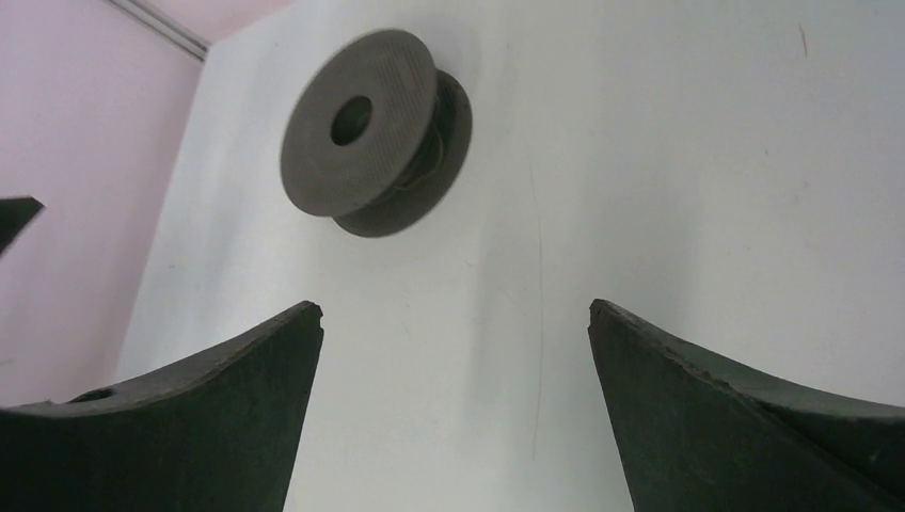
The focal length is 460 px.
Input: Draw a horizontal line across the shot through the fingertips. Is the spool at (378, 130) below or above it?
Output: above
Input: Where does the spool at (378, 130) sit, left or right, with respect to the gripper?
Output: left
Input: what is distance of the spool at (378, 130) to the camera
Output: ~16.3 inches
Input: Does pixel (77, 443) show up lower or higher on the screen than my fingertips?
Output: lower
